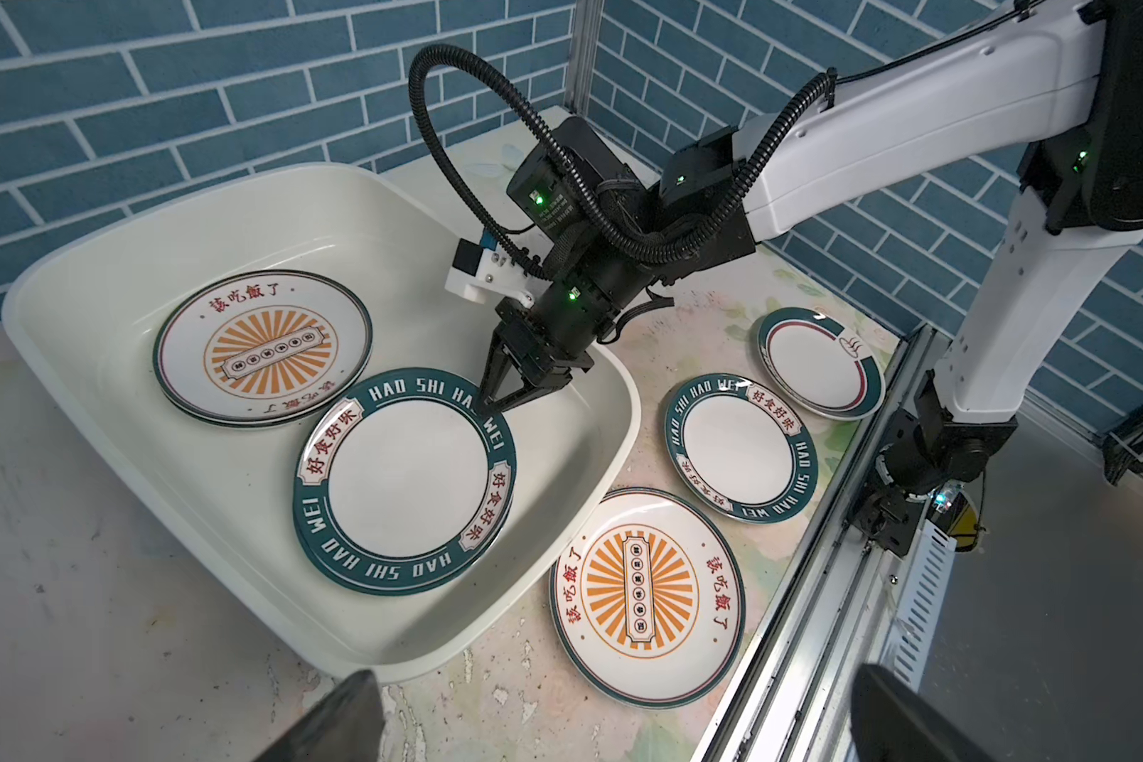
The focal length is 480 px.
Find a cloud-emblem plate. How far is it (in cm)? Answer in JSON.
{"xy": [822, 366], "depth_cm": 64.8}
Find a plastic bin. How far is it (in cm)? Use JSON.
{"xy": [587, 448], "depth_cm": 49.0}
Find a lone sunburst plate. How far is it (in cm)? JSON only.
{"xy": [647, 593], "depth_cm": 43.8}
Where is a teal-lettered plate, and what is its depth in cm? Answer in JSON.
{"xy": [402, 480], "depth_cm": 42.8}
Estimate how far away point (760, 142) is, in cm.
28.8
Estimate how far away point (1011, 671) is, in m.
0.488
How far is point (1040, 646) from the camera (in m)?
0.511
